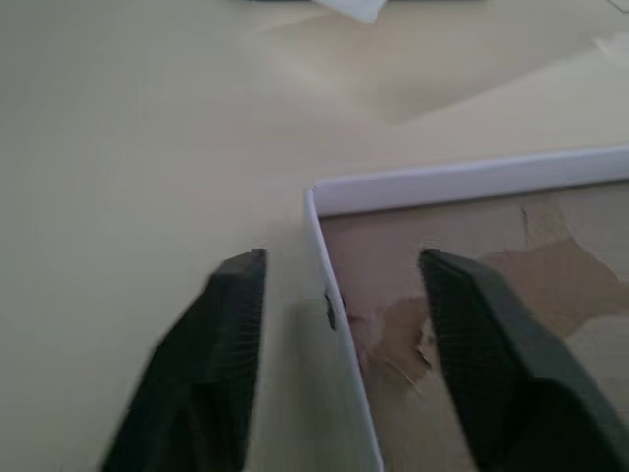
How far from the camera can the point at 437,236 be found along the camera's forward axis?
0.140m

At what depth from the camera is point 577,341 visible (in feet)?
0.407

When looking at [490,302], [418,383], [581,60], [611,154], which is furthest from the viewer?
[581,60]

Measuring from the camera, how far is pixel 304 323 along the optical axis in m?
0.112

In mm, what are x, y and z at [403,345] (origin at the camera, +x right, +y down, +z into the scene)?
(28, 32, 114)

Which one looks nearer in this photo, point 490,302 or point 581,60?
point 490,302

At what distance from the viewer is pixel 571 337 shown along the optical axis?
125 mm

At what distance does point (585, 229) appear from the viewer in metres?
0.148

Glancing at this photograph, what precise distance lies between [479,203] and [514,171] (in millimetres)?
17

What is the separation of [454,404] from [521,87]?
0.582 feet

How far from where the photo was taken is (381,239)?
0.136 meters

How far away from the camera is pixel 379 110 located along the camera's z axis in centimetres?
17.5

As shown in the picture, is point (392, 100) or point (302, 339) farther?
point (392, 100)

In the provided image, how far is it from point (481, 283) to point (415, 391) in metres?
0.048

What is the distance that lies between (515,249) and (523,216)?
0.016 metres

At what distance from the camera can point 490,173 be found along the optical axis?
0.141 meters

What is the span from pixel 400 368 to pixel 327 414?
2.5 cm

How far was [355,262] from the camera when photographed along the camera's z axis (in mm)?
129

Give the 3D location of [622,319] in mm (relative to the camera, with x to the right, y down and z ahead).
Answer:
(106, 28, 129)

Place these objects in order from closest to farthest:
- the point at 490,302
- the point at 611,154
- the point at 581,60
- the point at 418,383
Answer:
the point at 490,302
the point at 418,383
the point at 611,154
the point at 581,60

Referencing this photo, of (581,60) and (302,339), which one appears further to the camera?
(581,60)

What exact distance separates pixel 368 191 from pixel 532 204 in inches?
2.80

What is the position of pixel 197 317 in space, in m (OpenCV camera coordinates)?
(-0.021, 0.015, 0.071)
